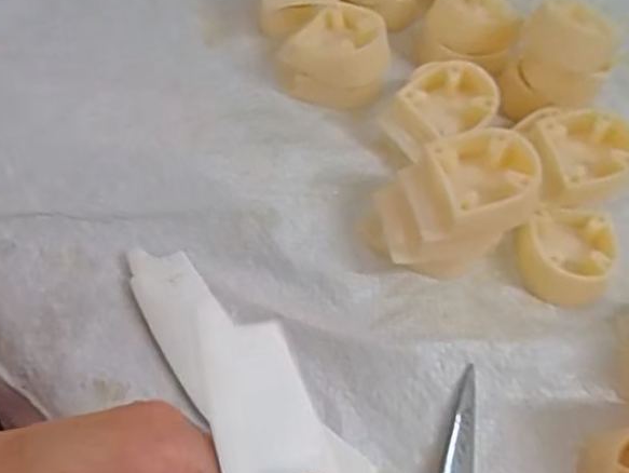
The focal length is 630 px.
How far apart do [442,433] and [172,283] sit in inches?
5.83

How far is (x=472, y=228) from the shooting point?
298 mm

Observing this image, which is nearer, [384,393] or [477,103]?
[384,393]

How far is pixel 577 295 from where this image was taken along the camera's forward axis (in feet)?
1.07

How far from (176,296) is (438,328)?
13.2cm

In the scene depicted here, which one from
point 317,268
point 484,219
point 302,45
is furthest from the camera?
point 302,45

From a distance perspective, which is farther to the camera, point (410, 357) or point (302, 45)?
point (302, 45)

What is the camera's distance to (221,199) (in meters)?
0.34

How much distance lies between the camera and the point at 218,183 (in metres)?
0.34

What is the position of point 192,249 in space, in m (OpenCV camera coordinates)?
(-0.063, 0.007, 0.327)

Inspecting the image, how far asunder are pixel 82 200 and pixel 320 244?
0.419 feet

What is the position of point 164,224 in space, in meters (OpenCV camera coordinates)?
(-0.079, -0.007, 0.332)

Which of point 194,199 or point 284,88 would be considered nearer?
point 194,199

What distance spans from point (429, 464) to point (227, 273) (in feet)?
0.44

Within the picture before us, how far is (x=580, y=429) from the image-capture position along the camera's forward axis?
299 mm

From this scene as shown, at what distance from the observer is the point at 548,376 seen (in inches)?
12.18

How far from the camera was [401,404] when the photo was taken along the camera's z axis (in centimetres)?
30.0

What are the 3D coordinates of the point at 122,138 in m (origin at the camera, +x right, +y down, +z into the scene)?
(-0.106, -0.054, 0.347)

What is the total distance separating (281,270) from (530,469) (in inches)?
5.90

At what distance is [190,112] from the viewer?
363 mm

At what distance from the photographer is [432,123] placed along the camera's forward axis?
14.52 inches

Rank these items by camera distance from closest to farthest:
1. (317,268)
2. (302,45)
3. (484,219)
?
(484,219) → (317,268) → (302,45)

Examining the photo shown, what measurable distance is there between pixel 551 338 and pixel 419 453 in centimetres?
9.1
